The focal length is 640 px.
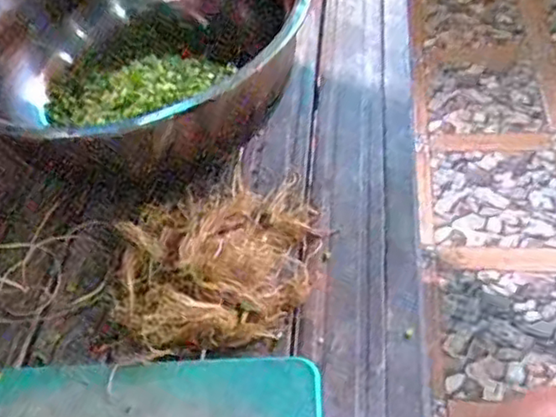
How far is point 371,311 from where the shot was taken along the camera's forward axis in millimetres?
546

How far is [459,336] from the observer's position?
5.068 feet

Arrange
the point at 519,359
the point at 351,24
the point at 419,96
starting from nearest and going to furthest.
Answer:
the point at 351,24, the point at 519,359, the point at 419,96

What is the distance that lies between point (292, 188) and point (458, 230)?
1188 millimetres

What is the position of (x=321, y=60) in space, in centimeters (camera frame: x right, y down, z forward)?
(5.1, -17.6, 75.8)

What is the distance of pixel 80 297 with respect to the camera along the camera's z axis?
585 millimetres

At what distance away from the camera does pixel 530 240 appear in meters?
1.72

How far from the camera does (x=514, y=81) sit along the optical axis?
7.136 feet

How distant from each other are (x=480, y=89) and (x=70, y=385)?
1.92 metres

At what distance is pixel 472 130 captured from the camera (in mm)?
2032

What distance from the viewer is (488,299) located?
1.60 m

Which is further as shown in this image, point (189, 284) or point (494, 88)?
point (494, 88)

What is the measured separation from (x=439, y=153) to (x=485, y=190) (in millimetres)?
186

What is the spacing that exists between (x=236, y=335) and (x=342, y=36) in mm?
420

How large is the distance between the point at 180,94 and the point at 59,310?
238mm

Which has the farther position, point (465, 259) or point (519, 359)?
point (465, 259)

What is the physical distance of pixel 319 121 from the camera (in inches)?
27.67

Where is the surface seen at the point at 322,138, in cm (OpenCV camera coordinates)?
(4.7, -7.5, 68.5)

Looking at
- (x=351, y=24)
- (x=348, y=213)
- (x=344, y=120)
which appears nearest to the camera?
(x=348, y=213)

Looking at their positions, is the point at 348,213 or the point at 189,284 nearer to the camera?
the point at 189,284

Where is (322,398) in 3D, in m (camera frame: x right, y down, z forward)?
(0.033, 0.143, 0.496)

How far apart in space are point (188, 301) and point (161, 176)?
0.15 metres

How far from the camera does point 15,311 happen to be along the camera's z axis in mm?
590
